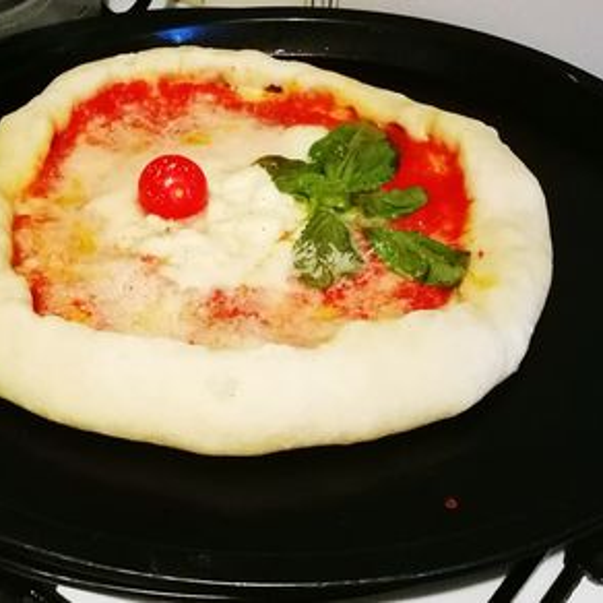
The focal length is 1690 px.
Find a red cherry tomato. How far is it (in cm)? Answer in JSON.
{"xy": [172, 186], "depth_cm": 71.4}
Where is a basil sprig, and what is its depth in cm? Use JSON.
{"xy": [358, 207], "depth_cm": 73.3}
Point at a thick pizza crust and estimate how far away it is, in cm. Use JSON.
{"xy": [234, 376], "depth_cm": 64.1}
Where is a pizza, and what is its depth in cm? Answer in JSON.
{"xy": [234, 252], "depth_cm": 71.3}
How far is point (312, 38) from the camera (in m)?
0.840
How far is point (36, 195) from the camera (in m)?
0.747
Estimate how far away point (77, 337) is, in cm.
65.4
